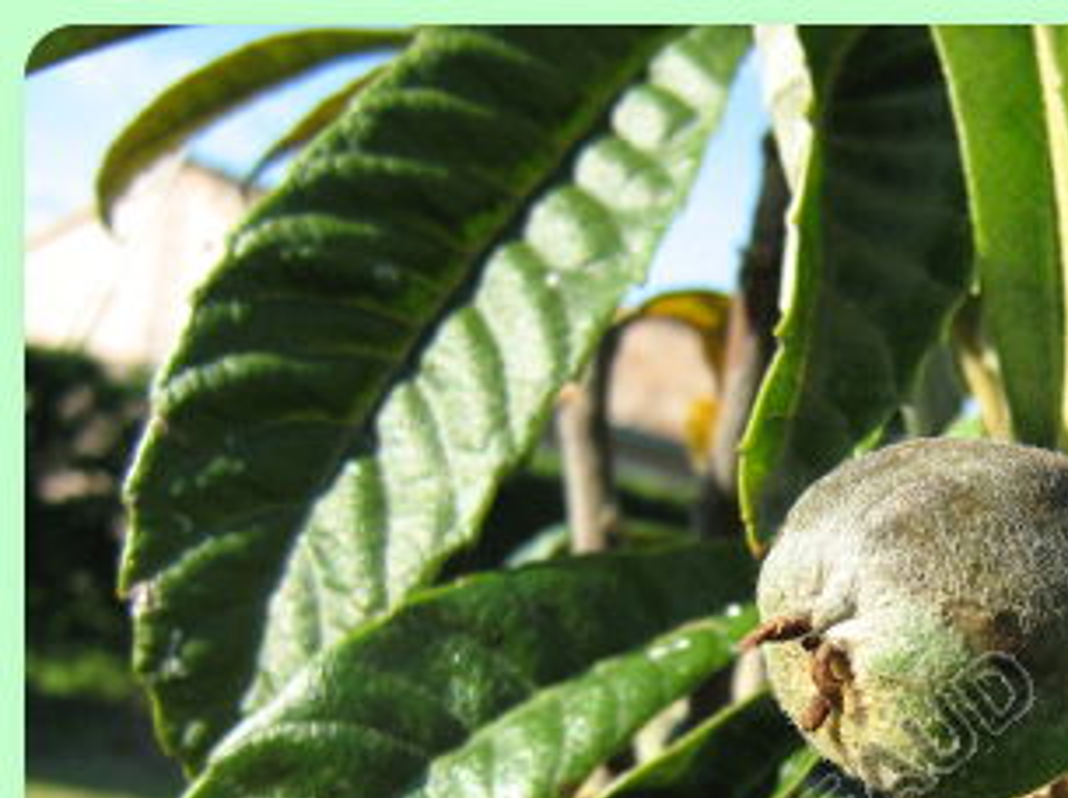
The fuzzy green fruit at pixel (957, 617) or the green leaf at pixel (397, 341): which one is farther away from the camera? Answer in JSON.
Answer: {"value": "green leaf"}
